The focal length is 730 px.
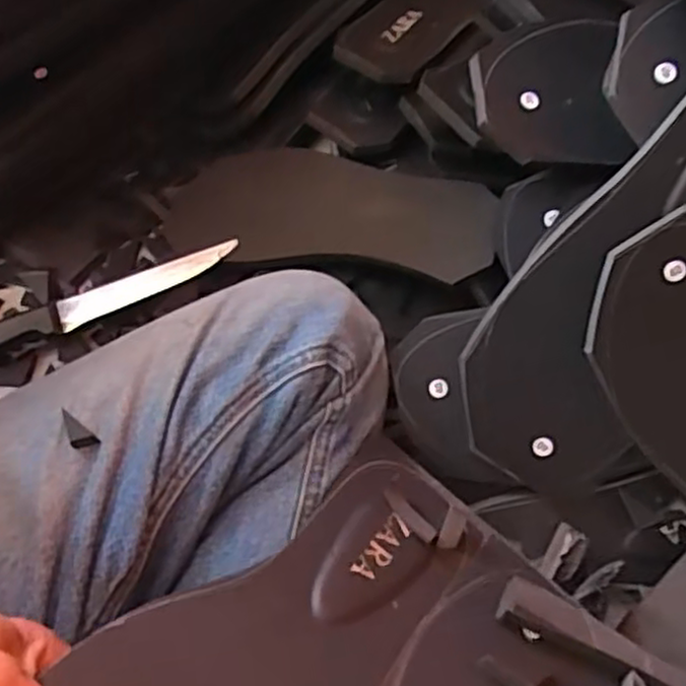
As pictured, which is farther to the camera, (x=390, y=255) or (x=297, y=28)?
(x=297, y=28)

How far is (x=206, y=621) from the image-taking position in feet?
0.981

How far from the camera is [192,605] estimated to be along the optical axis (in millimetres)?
301

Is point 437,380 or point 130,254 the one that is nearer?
point 437,380

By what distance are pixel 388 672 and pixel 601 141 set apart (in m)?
0.306

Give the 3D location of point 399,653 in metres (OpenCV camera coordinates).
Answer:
(0.024, 0.132, 0.326)

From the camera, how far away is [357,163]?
53.0 centimetres

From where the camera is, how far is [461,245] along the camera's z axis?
1.572 ft

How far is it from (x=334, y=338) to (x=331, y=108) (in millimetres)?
246

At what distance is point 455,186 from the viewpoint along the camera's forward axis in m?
0.507

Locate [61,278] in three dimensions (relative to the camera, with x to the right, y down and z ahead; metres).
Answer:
(-0.220, -0.050, 0.559)

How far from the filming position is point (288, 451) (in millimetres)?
393

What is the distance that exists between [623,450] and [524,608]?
114 millimetres

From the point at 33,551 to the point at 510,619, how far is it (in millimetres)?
227

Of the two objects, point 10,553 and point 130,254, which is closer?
point 10,553

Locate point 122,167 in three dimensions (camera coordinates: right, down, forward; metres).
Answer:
(-0.187, -0.148, 0.602)

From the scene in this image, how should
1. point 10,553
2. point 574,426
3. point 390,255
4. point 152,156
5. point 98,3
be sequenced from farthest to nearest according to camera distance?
point 152,156 > point 98,3 > point 390,255 > point 574,426 > point 10,553

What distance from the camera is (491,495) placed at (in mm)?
437

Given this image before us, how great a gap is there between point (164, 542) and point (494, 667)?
16.6cm

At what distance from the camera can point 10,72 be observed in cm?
53.1

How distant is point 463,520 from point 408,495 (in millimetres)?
30

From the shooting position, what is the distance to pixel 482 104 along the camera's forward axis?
0.410 metres

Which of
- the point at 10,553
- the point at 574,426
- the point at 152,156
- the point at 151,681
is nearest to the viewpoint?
the point at 151,681
